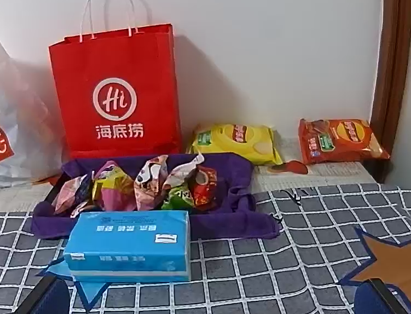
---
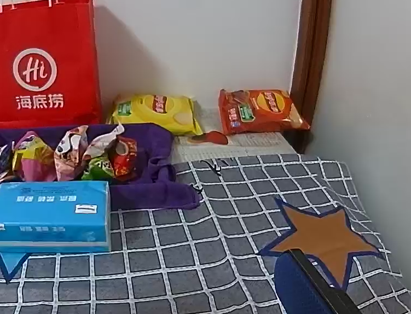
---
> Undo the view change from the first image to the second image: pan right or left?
left
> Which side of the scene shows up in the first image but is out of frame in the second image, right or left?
left
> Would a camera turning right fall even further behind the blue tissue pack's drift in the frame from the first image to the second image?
yes
